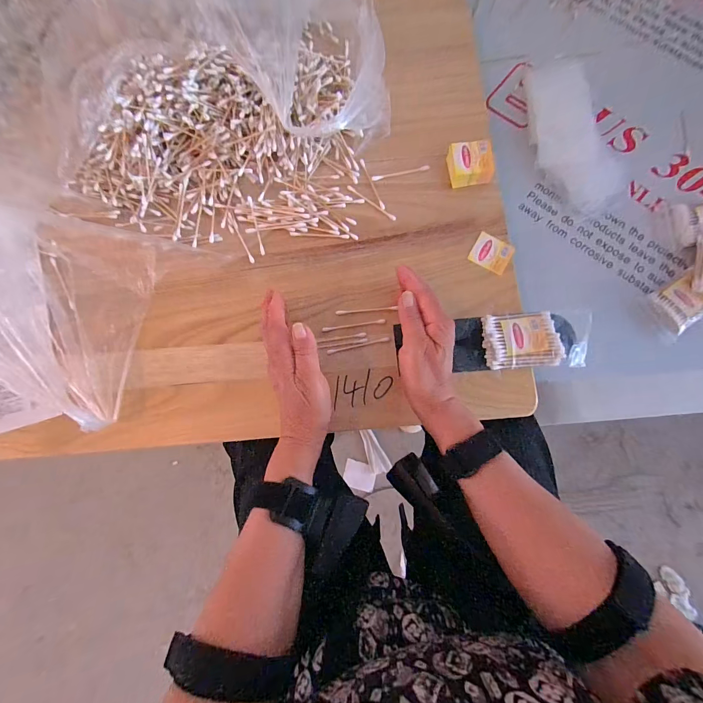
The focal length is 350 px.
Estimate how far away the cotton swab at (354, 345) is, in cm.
38.8
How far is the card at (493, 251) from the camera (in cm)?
40.3
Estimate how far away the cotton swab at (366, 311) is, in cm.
39.7
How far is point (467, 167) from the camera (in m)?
0.396
